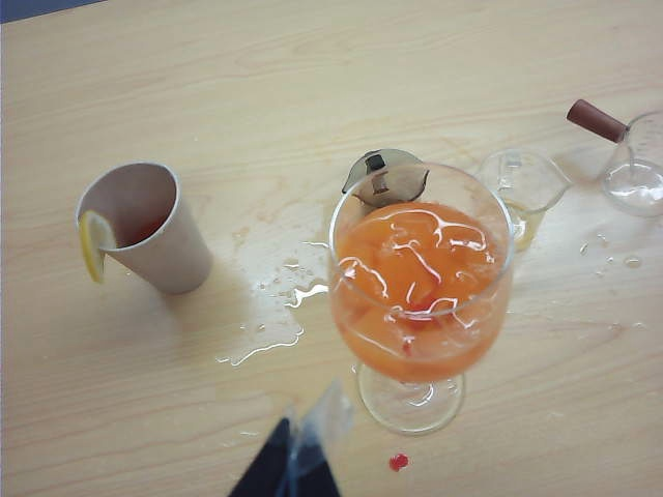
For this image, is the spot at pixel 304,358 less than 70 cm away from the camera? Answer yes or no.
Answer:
Yes.
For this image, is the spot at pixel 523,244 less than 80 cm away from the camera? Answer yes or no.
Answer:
Yes.
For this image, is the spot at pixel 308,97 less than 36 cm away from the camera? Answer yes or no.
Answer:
No.
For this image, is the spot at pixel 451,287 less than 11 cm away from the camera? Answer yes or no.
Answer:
No.
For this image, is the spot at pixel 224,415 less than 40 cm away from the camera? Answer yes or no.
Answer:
Yes.
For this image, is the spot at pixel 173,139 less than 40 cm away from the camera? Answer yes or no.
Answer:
No.
